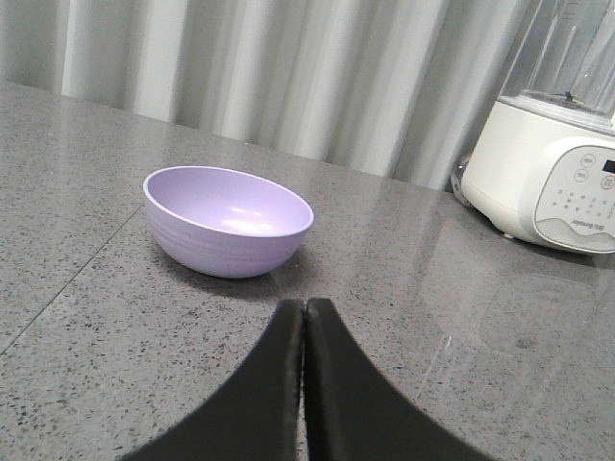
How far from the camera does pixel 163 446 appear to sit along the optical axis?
0.199 feet

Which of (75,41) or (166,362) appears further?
(75,41)

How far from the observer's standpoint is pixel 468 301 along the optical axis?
0.463 m

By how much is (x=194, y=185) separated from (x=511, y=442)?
31.0 cm

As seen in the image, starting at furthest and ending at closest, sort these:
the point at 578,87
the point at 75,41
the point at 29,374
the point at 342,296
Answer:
the point at 75,41, the point at 578,87, the point at 342,296, the point at 29,374

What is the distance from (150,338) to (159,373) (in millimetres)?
31

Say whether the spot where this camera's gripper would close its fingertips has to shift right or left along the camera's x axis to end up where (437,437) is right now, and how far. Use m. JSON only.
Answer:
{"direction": "right", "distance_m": 0.017}

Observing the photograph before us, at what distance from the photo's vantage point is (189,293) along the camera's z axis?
0.353 meters

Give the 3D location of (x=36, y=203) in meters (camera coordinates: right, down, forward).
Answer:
(-0.237, -0.013, 0.422)

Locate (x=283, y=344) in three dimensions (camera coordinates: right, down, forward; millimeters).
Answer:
(-5, 25, 93)

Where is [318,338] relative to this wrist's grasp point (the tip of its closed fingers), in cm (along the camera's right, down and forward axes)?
(0.2, -0.6, -2.5)

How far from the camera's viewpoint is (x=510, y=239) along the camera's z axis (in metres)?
0.674

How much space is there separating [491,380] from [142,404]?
24.3 cm

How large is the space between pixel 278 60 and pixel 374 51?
0.514 ft

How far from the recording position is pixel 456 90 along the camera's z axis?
2.633ft

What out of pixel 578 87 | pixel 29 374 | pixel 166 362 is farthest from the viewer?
pixel 578 87

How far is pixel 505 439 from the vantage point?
0.980 feet

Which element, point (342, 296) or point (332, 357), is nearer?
point (332, 357)

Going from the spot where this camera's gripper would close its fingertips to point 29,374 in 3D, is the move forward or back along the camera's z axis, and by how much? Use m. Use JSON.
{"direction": "forward", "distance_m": 0.131}

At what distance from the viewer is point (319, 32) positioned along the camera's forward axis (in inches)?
29.71

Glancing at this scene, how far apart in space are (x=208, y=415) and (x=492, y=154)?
68.6 centimetres

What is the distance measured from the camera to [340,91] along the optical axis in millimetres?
782

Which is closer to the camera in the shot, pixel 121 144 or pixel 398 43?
pixel 121 144

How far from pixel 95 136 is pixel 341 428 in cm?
63.9

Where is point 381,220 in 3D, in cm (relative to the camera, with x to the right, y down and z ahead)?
(9.4, 0.4, 61.2)

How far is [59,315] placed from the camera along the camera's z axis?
0.977ft

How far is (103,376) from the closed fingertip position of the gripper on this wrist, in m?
0.188
